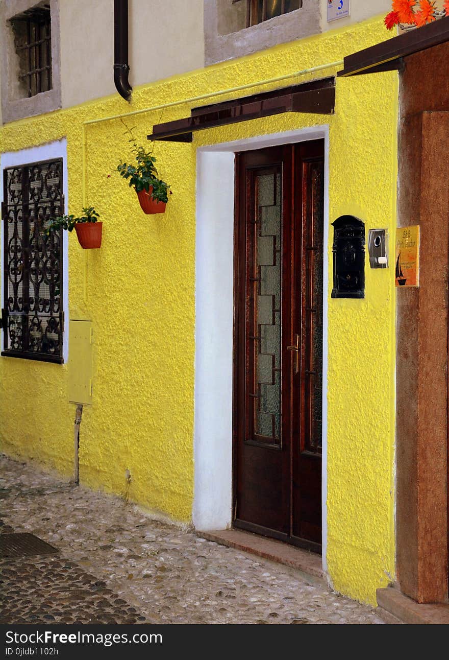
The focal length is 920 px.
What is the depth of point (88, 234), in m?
6.977
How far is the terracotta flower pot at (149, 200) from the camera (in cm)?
613.3
